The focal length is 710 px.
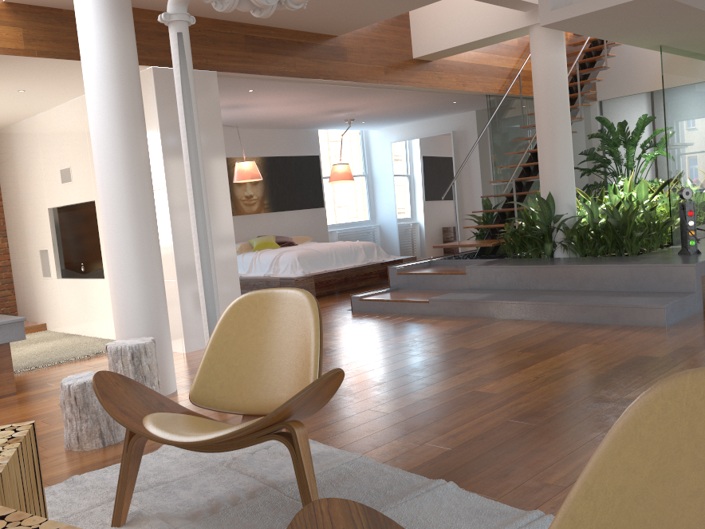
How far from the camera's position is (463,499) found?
2429 millimetres

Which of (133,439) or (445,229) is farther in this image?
(445,229)

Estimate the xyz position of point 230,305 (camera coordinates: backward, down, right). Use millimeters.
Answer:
(-2907, 171, -501)

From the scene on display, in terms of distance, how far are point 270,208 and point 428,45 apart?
416 centimetres

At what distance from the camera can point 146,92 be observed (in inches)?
220

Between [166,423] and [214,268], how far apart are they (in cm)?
162

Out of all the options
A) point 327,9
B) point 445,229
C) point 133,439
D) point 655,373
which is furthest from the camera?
point 445,229

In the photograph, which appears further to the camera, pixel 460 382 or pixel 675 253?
pixel 675 253

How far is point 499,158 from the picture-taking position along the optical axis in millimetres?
9075

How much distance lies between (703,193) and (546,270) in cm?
242

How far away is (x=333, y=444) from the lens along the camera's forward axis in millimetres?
3147

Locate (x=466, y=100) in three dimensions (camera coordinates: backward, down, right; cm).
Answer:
(-985, -227, 159)

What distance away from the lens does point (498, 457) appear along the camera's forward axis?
110 inches

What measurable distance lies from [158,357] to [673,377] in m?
3.59

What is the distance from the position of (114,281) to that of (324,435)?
1754 mm

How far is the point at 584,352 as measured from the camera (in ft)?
14.5

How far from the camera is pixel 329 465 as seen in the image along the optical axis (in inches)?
112

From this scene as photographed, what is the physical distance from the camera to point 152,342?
391 centimetres

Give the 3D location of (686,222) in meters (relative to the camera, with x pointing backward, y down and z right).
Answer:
(-5.94, -0.35, 2.79)

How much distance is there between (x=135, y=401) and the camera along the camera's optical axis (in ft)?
8.30

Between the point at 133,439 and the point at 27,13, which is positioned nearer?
the point at 133,439

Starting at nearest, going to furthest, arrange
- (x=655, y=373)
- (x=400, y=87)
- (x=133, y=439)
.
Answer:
(x=133, y=439), (x=655, y=373), (x=400, y=87)

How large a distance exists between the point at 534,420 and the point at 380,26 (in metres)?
5.22
